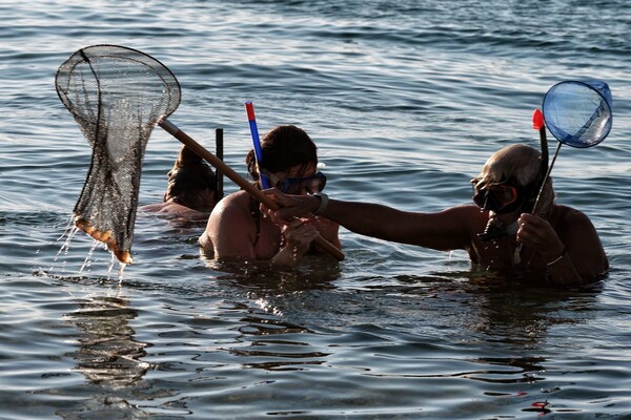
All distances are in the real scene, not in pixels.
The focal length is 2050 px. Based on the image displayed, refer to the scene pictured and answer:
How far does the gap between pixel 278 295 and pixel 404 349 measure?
169cm

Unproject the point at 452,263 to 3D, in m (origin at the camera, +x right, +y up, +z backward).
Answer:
(0.91, -0.35, -13.55)

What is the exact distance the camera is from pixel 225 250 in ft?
39.7

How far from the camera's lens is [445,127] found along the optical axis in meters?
20.9

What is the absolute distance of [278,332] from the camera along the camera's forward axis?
10249 mm

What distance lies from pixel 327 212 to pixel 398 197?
16.4 ft

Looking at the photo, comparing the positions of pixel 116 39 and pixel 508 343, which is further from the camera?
pixel 116 39

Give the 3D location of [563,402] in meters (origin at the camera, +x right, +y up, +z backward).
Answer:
(1.06, -0.83, -8.81)

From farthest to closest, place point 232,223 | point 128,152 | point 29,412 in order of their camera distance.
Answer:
point 232,223 → point 128,152 → point 29,412

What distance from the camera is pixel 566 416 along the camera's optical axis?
8.54 metres

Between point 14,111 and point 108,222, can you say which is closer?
point 108,222

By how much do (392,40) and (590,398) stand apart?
21750 mm

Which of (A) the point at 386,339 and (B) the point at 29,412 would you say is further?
(A) the point at 386,339

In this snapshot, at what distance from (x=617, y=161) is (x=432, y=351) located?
9589 millimetres

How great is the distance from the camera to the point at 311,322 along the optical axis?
416 inches

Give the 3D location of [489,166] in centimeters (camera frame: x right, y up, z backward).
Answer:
(95, 24, -1116)

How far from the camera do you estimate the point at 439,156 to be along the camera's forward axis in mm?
18820

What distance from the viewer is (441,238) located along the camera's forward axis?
12.0 metres

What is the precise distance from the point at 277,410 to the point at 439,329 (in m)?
2.16

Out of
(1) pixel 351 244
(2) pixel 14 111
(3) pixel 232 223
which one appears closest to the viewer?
(3) pixel 232 223

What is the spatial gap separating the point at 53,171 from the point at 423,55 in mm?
11657

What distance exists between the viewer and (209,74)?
25.0 metres

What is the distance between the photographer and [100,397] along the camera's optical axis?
854cm
